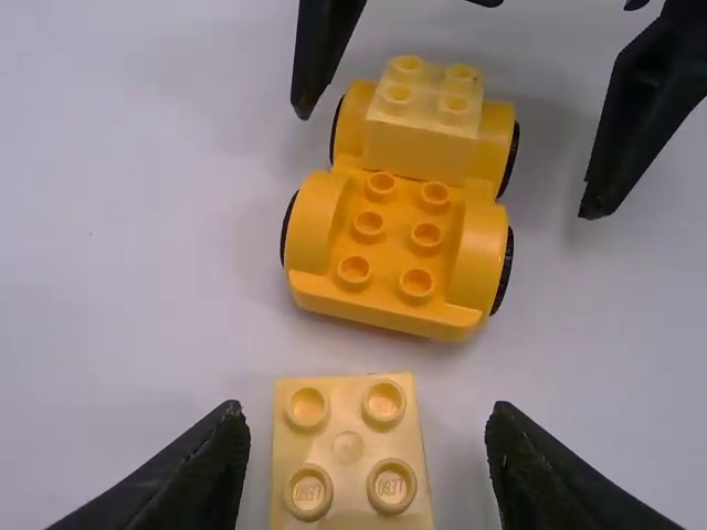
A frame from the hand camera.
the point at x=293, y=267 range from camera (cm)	11.6
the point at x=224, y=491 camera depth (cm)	8.2
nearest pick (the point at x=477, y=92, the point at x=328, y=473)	point at x=328, y=473
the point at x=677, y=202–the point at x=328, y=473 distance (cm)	16.2
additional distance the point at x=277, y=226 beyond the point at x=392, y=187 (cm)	2.2
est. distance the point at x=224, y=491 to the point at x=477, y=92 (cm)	12.3
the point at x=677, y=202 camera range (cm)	16.2
